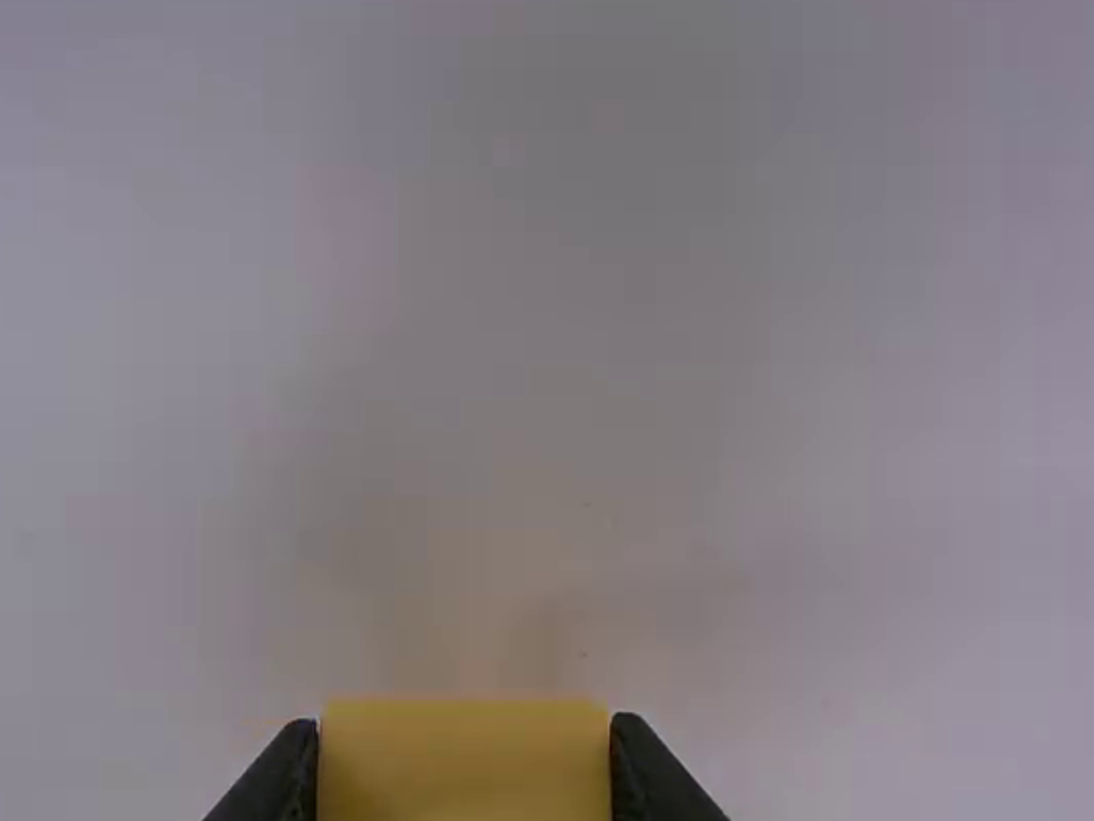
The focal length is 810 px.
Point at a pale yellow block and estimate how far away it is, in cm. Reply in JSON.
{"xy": [462, 809], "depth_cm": 8.5}
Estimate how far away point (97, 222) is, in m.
0.102
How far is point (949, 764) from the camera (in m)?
0.128
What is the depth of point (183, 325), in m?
0.106
